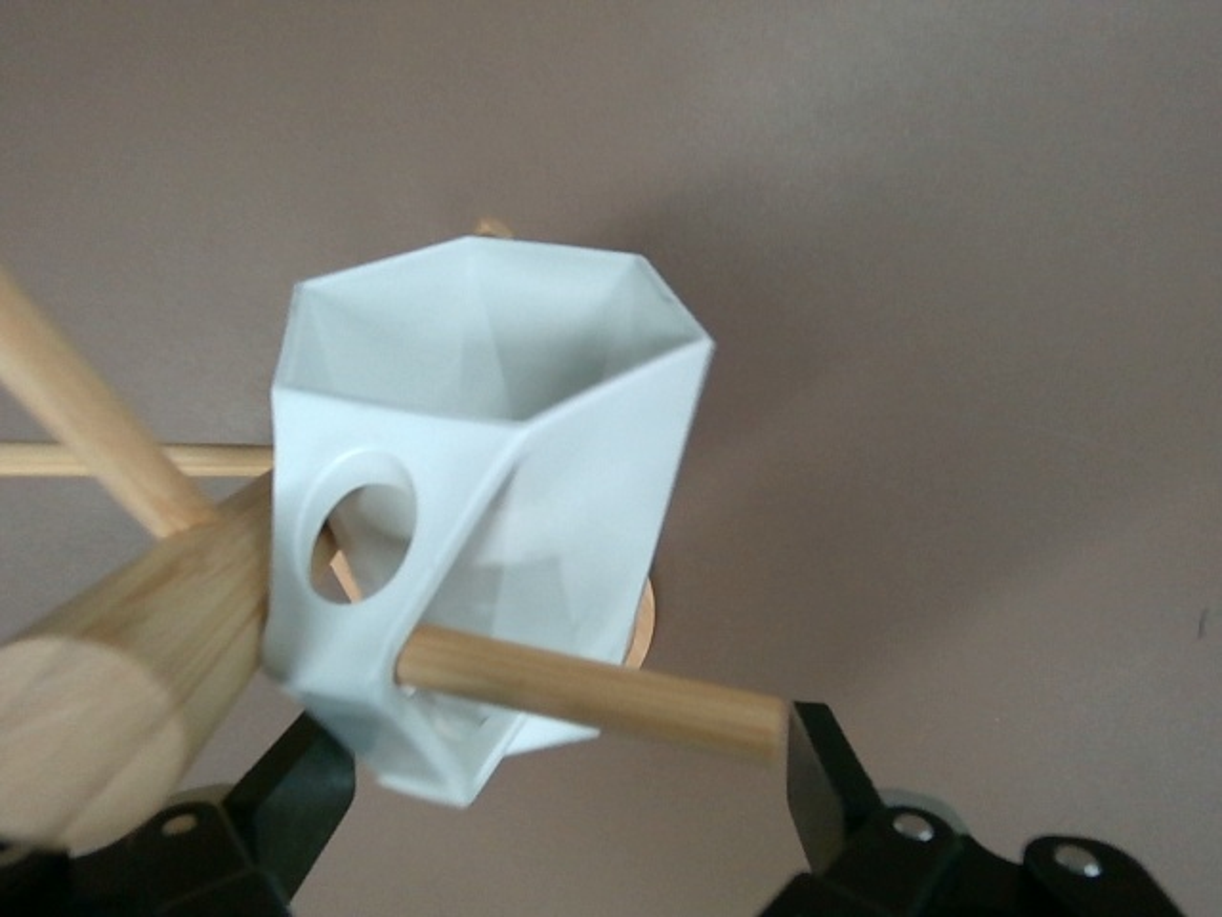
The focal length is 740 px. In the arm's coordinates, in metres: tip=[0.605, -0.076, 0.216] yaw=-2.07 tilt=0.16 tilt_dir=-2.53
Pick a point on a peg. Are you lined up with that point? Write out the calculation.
Peg: pixel (594, 694)
Where the gripper would land: (568, 735)
Gap right in the picture ≈ 0.000 m
Gap up in the picture ≈ 0.040 m
Picture right, in the arm's axes = (cos(yaw), sin(yaw)) = (cos(-2.07), sin(-2.07)) = (-0.479, -0.878)
Picture up, in the arm's axes = (-sin(yaw), cos(yaw)) = (0.878, -0.479)
Move = gap right × picture right + gap up × picture up = 0.000 × (-0.479, -0.878) + 0.040 × (0.878, -0.479) = (0.035, -0.019) m
Target = tip + move = (0.605, -0.076) + (0.035, -0.019) = (0.640, -0.095) m
Length of the move = √(0.035² + (-0.019)²) = 0.040 m
Lined up (within 0.02 m)? 0.040 ≥ 0.02, so no
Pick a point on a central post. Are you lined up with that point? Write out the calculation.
Central post: pixel (115, 709)
Where the gripper would land: (568, 735)
Gap right in the picture ≈ -0.053 m
Gap up in the picture ≈ 0.050 m
Picture right, in the arm's axes = (cos(yaw), sin(yaw)) = (cos(-2.07), sin(-2.07)) = (-0.479, -0.878)
Picture up, in the arm's axes = (-sin(yaw), cos(yaw)) = (0.878, -0.479)
Move = gap right × picture right + gap up × picture up = -0.053 × (-0.479, -0.878) + 0.050 × (0.878, -0.479) = (0.069, 0.023) m
Target = tip + move = (0.605, -0.076) + (0.069, 0.023) = (0.674, -0.053) m
Length of the move = √(0.069² + 0.023²) = 0.073 m
Lined up (within 0.02 m)? 0.073 ≥ 0.02, so no
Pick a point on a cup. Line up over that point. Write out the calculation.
Cup: pixel (487, 480)
Where the gripper would land: (568, 735)
Gap right in the picture ≈ -0.014 m
Gap up in the picture ≈ 0.068 m
Picture right, in the arm's axes = (cos(yaw), sin(yaw)) = (cos(-2.07), sin(-2.07)) = (-0.479, -0.878)
Picture up, in the arm's axes = (-sin(yaw), cos(yaw)) = (0.878, -0.479)
Move = gap right × picture right + gap up × picture up = -0.014 × (-0.479, -0.878) + 0.068 × (0.878, -0.479) = (0.066, -0.020) m
Target = tip + move = (0.605, -0.076) + (0.066, -0.020) = (0.671, -0.096) m
Length of the move = √(0.066² + (-0.020)²) = 0.069 m
Lined up already (within 0.02 m)? 0.069 ≥ 0.02, so no
